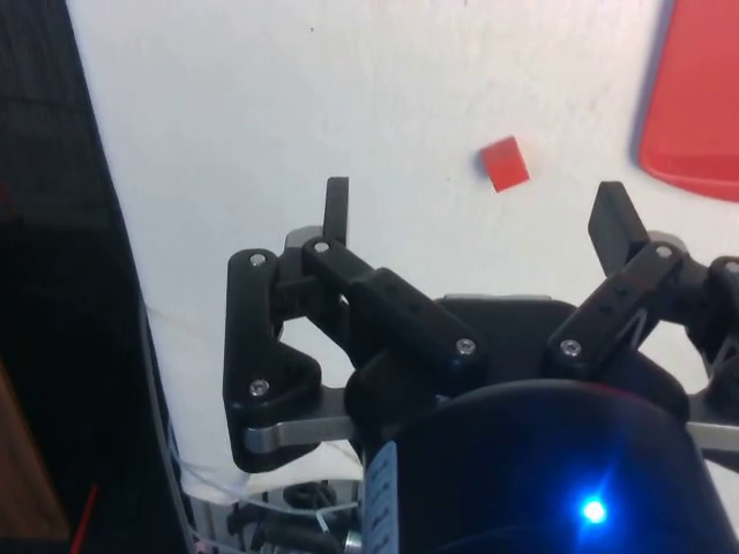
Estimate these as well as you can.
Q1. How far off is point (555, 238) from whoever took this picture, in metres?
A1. 0.648 metres

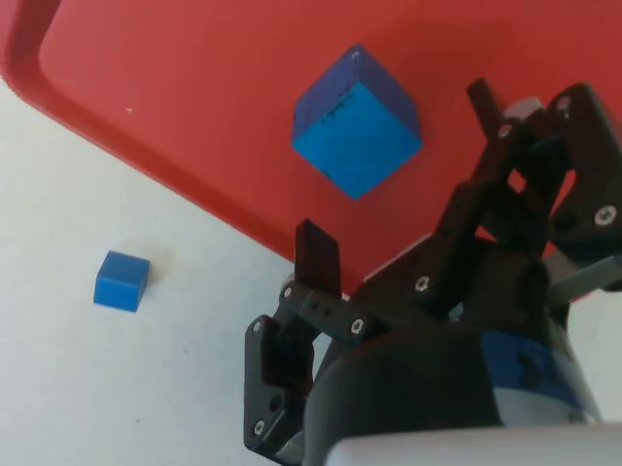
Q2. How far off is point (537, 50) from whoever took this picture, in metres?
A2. 0.316 metres

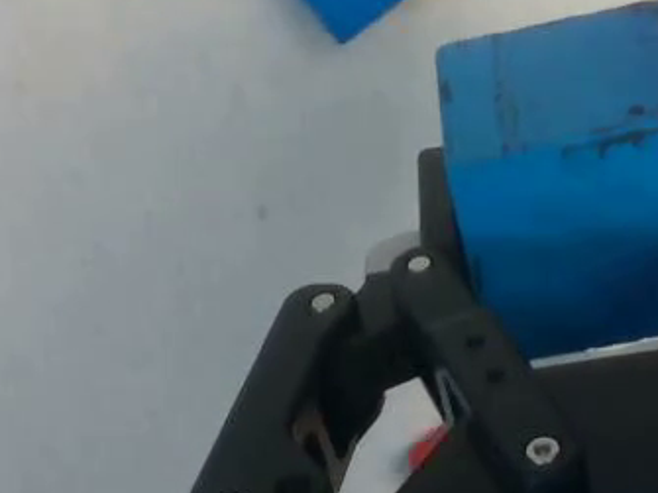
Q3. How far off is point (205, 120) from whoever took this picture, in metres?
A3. 0.395 metres

